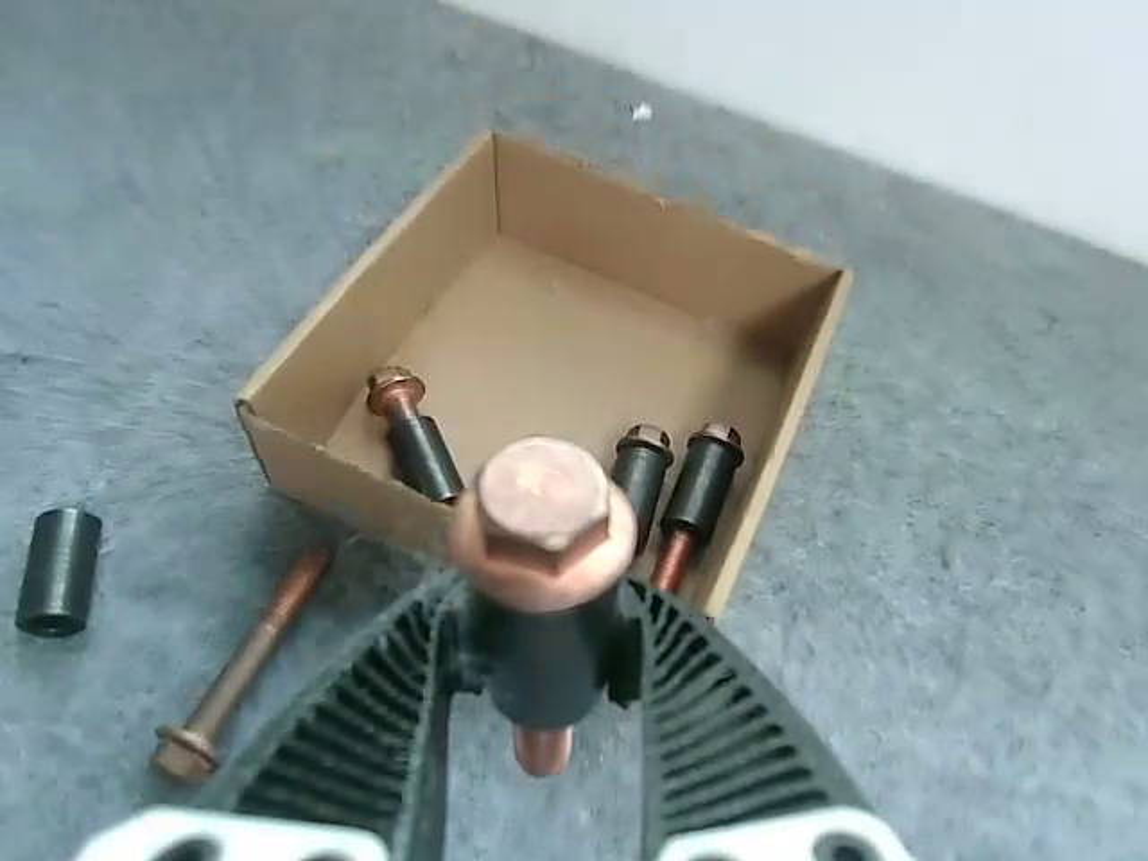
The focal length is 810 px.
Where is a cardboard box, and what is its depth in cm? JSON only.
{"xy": [564, 304], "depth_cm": 33.6}
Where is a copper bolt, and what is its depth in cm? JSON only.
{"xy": [185, 754], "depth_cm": 21.6}
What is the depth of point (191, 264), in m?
0.329
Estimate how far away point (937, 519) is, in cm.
29.9
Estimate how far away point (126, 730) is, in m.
0.228
